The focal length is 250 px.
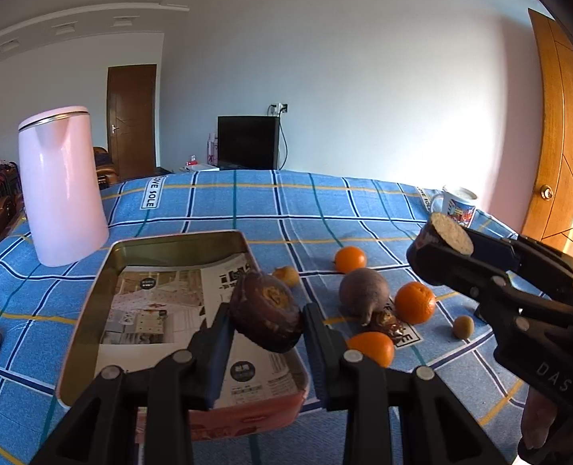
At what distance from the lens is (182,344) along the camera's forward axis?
171 mm

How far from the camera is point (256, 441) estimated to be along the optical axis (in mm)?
110

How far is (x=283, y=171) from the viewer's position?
498mm

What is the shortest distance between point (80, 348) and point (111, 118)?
14.483ft

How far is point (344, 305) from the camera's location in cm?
22.1

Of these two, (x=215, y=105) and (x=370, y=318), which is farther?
(x=215, y=105)

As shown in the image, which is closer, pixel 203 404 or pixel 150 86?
pixel 203 404

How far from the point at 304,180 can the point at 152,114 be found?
431.5 centimetres

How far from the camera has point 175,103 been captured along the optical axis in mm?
2977

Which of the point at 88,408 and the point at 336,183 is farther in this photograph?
the point at 336,183

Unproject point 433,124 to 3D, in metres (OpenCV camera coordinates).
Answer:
(0.783, -0.582, 1.033)

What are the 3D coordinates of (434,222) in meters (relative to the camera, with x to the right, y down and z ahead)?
(0.082, -0.007, 0.117)

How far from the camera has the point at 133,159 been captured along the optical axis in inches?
139.67

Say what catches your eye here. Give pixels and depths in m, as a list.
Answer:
- dark brown round fruit (264,313): 0.099 m
- pink kettle (61,191): 0.213 m
- open pink tin box (87,315): 0.132 m
- small brown fruit (463,327): 0.194 m
- purple round fruit (363,290): 0.209 m

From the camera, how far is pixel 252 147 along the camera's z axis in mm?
1787

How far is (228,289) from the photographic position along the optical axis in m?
0.24

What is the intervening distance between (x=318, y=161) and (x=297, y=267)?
1449 mm

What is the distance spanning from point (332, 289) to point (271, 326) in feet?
0.58
